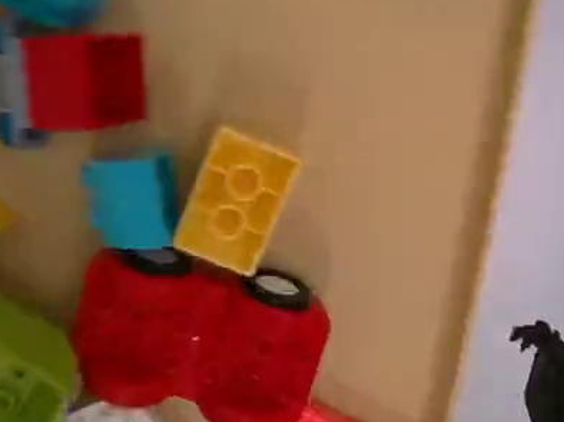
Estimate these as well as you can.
If tape were laid horizontally from the left edge of the picture, which would it reach using less tape, the loose yellow brick at 238,202 or the turquoise block at 132,202?
the turquoise block
Asked which side of the turquoise block at 132,202 the loose yellow brick at 238,202 is on, which answer would be the truth, left or right?
right
